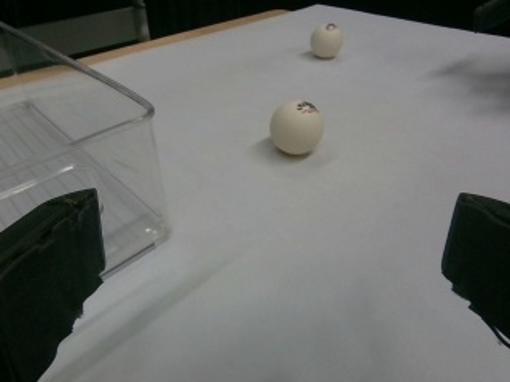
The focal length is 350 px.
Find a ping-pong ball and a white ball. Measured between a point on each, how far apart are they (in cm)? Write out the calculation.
Ping-pong ball: pixel (295, 128), depth ≈ 24.5 cm
White ball: pixel (325, 35), depth ≈ 41.4 cm
Offset in the image plane ≈ 15.6 cm
Depth offset = 41.4 - 24.5 = 16.9 cm
Distance = √(offset in the image plane² + depth offset²) = √(15.6² + 16.9²) = 23.0 cm
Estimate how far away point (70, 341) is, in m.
0.154
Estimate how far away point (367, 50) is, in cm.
46.3
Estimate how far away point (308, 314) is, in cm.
16.5
